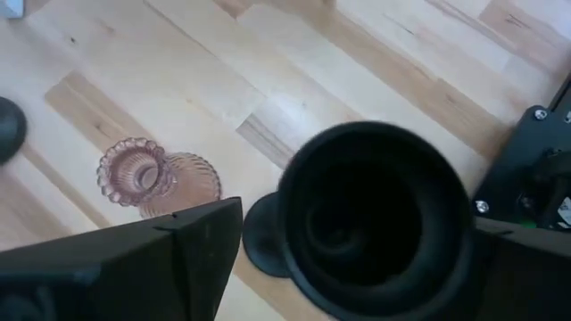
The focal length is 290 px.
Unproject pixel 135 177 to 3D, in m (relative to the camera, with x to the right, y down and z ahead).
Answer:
(-0.084, 0.009, 0.161)

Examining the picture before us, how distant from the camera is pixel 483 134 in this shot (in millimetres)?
273

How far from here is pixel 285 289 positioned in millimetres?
230

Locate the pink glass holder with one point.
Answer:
[157,176]

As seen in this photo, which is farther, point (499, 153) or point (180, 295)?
point (499, 153)

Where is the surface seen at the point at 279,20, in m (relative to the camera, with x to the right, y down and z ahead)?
(-0.006, -0.142, 0.291)

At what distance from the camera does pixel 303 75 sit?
0.278m

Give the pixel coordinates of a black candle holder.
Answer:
(375, 218)

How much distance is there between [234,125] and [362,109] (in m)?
0.120

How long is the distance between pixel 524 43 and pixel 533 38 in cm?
1.3

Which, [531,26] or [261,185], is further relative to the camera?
[531,26]

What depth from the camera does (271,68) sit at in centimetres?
27.8

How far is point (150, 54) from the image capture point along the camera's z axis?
10.80 inches

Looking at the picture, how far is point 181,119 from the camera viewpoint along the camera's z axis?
260 millimetres

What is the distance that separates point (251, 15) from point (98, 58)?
15.2cm

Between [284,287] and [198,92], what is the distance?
0.612 ft

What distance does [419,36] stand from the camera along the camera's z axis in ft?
0.971

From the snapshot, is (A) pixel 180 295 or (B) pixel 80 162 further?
(B) pixel 80 162

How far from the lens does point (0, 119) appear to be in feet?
0.800
